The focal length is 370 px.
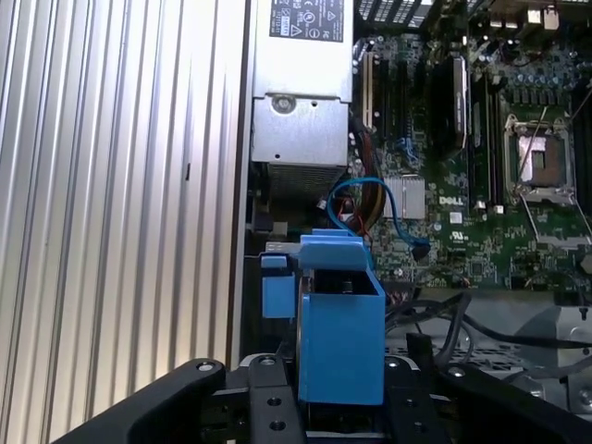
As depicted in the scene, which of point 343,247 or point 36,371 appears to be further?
point 36,371

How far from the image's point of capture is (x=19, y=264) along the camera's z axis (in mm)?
366

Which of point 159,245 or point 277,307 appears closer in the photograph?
point 277,307

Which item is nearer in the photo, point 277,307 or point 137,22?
point 277,307

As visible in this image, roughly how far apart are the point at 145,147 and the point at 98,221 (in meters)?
0.092

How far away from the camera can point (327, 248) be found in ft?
0.317

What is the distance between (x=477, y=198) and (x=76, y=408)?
453mm

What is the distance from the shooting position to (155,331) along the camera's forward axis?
0.368 m

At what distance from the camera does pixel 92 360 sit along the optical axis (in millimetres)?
359

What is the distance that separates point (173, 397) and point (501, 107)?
0.447 m

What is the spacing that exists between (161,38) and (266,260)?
1.053ft

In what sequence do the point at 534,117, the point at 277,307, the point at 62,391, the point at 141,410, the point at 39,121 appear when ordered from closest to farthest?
1. the point at 141,410
2. the point at 277,307
3. the point at 62,391
4. the point at 39,121
5. the point at 534,117

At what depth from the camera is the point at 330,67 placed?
9.55 inches

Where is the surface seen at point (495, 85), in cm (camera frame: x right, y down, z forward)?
(21.7, -15.4, 39.5)

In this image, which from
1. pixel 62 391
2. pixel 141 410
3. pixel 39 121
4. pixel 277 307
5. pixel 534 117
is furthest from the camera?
pixel 534 117

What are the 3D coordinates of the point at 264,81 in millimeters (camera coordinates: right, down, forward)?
(-20, -94, 238)

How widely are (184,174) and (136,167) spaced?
0.051 m

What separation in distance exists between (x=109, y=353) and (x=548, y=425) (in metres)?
0.381

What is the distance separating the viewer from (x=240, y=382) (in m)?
0.102

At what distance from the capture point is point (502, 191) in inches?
15.46

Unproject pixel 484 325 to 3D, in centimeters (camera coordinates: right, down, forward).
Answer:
(20.5, 10.7, 39.5)

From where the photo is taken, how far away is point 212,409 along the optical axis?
3.78 inches

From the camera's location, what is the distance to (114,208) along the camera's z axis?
38.0 centimetres
